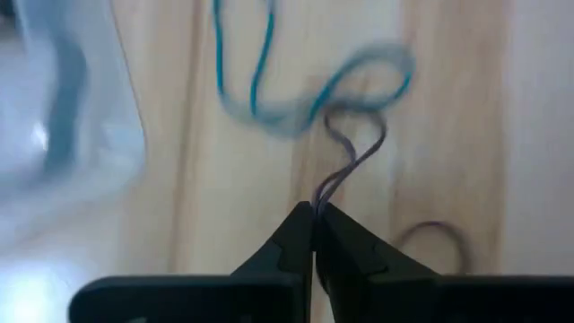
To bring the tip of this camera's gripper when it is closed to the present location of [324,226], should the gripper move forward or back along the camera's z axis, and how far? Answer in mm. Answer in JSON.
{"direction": "back", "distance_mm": 20}

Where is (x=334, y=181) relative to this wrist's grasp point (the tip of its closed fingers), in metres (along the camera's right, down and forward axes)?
(0.010, -0.011, 0.019)

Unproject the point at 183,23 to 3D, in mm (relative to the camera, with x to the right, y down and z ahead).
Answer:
(-56, -74, 151)

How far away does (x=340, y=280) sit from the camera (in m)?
0.075

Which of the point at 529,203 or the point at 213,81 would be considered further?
the point at 213,81

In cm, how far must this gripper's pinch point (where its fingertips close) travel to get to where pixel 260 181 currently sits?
3.6

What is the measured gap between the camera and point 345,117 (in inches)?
5.13

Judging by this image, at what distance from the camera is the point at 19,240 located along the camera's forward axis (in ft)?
0.519

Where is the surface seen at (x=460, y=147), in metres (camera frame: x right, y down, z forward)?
(0.071, -0.007, 0.120)

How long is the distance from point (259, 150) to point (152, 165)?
0.057 metres

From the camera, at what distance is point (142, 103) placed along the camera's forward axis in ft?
0.498

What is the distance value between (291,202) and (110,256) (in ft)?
0.322

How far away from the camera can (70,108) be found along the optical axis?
159 millimetres

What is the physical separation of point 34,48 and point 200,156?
126 mm

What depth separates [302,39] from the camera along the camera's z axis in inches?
5.42

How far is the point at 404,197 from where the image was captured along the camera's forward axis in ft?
0.401

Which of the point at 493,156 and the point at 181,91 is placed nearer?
the point at 493,156

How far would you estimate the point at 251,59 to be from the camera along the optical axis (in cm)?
14.2

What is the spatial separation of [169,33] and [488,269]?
18.4 centimetres

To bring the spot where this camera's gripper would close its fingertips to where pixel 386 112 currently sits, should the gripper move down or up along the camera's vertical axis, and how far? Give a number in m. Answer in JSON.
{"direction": "up", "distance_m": 0.042}

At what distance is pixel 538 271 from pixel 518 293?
0.104m

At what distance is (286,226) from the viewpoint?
8.3 cm

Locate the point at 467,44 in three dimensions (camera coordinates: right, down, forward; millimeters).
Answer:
(76, -51, 123)

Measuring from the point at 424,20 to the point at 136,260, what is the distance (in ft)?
0.580

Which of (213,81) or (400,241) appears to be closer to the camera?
(400,241)
